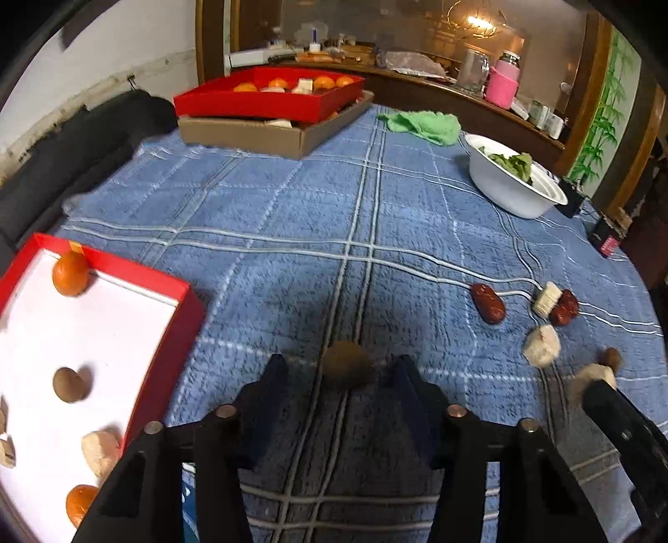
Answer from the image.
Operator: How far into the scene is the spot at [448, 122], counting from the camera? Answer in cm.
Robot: approx. 36.2 cm
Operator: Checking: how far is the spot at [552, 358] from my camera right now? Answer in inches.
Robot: approx. 4.9 in
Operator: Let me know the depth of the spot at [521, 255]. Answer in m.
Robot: approx. 0.199 m
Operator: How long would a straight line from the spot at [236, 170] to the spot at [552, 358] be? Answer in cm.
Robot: approx. 32.9 cm
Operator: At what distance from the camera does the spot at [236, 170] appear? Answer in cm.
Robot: approx. 23.7 cm
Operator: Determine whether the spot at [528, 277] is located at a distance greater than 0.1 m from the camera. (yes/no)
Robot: yes
